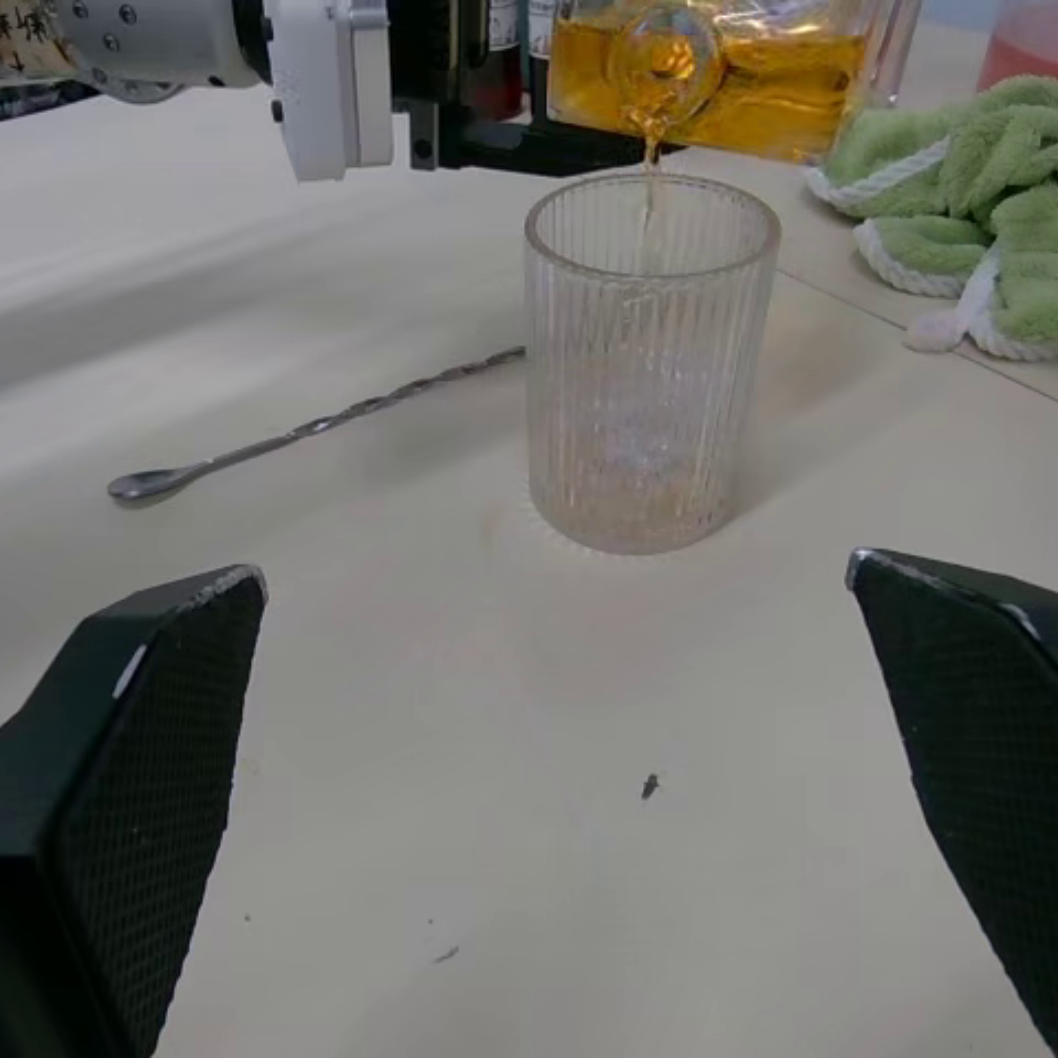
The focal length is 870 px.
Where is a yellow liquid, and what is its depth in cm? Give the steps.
Location: (776, 104)
Edges: (551, 67), (847, 100)
Size in pixels = √((847 − 551)² + (100 − 67)²) = 298 px
True size ≈ 8.5 cm
Depth = focal length × true size ÷ size in pixels = 870 × 8.5 ÷ 298 = 24.8 cm
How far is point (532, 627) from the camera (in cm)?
25.6
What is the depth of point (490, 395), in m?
0.340
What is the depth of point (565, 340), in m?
0.231
